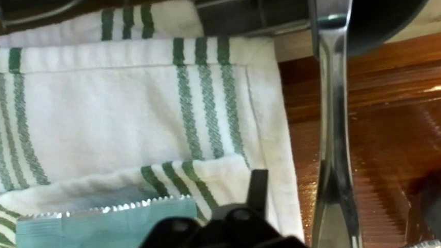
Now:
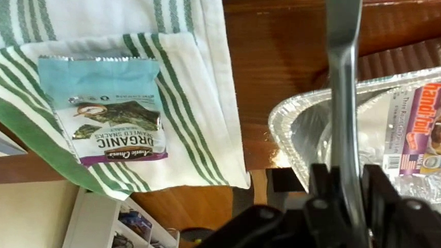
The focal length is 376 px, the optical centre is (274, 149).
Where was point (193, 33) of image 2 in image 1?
[242, 153]
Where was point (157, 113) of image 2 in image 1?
out of view
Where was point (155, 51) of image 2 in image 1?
[189, 182]
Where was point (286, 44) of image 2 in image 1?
[377, 149]
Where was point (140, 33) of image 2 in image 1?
[165, 163]
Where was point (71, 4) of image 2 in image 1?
[65, 132]
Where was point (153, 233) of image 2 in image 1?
out of view
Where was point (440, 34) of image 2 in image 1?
out of view
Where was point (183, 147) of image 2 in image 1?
out of view
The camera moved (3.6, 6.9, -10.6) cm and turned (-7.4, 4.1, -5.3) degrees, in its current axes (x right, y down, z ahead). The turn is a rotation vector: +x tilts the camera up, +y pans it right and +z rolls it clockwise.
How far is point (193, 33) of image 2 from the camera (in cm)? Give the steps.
In image 1: (242, 153)
Lens distortion: small
Without the rotation = (242, 153) rotated by (7.4, -4.1, 5.3) degrees = (216, 100)
Shift in y = 100 - 33 = 67 px
Pixels from centre = 100 - 149 = -49 px
Depth = (focal length * move down - pixels from centre * move ahead) / shift = (376 * 6.9 - (-49) * (-10.6)) / 67 = (2594.4 - 519.4) / 67 = 2075 / 67 = 31.0 cm
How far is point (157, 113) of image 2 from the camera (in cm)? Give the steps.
In image 1: out of view, so can't triangulate
Depth by eye: about 32.6 cm
